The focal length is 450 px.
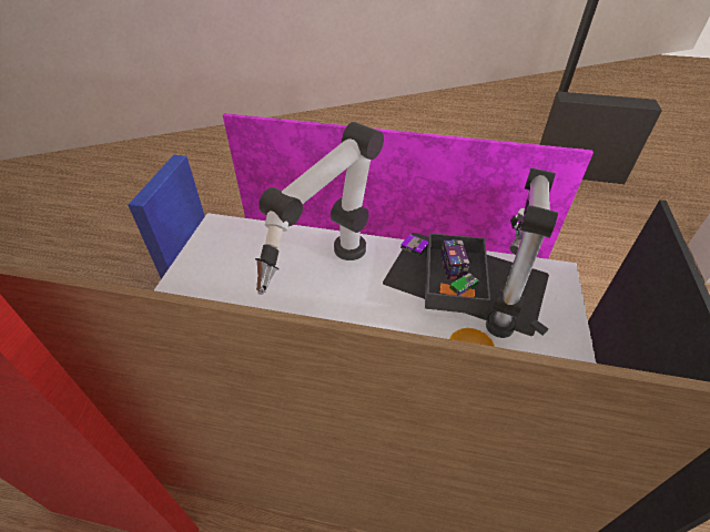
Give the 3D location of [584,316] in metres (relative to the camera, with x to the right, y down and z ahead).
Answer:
(0.751, 0.165, 1.480)

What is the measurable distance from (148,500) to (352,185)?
3.642ft

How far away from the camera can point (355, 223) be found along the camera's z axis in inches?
60.61

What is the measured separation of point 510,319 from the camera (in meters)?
1.389

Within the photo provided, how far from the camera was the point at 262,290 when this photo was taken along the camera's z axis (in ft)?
4.458

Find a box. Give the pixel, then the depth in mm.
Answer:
[464, 284], 1500 mm

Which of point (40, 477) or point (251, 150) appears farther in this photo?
point (251, 150)

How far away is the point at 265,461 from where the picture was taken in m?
1.356

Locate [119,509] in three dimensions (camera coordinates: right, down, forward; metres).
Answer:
(-0.739, 0.763, 1.415)

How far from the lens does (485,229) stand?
2030 millimetres

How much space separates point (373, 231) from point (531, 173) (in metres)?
0.933

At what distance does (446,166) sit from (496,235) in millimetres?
423

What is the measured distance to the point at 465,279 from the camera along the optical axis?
1516mm

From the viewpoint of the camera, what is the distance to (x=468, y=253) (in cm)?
168.7

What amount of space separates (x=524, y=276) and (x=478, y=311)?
0.268 meters

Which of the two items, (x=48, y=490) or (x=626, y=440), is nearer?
(x=626, y=440)

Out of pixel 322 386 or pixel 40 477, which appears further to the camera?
pixel 40 477

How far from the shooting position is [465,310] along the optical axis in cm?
148.2
